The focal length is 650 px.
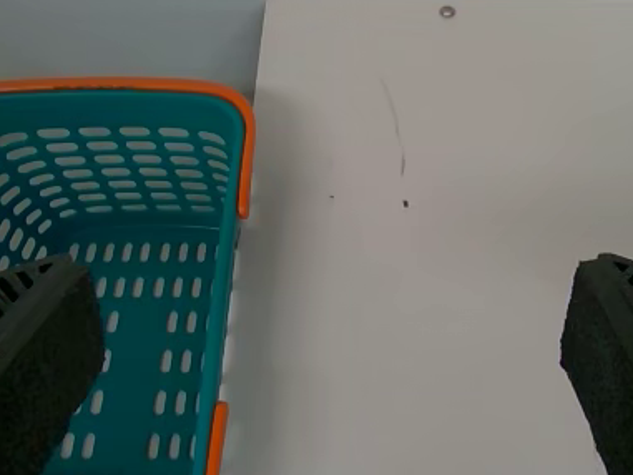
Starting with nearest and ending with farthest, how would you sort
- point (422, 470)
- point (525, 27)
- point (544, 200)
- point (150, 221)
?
point (422, 470) → point (544, 200) → point (525, 27) → point (150, 221)

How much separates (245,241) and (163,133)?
5.16 inches

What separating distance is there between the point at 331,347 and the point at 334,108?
0.21 metres

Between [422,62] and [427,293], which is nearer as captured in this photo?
[427,293]

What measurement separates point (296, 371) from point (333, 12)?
33.4cm

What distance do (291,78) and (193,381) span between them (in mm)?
277

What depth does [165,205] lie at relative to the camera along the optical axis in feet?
2.11

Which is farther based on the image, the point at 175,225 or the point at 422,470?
the point at 175,225

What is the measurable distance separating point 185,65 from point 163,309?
0.863 feet

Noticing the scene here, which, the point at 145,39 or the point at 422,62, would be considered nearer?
the point at 422,62

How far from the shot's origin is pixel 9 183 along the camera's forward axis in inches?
23.12

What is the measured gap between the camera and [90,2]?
2.070 feet

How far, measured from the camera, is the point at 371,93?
54.9 cm

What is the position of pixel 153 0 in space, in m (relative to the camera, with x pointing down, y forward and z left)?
(-0.226, 0.625, 0.154)

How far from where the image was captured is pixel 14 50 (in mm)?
700

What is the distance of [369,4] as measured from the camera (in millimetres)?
595

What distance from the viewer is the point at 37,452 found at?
9.9 centimetres

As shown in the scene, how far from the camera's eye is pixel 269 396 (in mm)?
443

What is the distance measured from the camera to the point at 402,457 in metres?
0.42

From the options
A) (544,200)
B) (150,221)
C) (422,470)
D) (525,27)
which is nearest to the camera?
(422,470)

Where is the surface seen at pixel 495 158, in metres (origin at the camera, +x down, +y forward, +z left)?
(-0.064, 0.512, -0.145)

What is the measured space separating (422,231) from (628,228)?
15.9cm

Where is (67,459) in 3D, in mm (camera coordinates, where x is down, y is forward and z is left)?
(176, 539, 197)
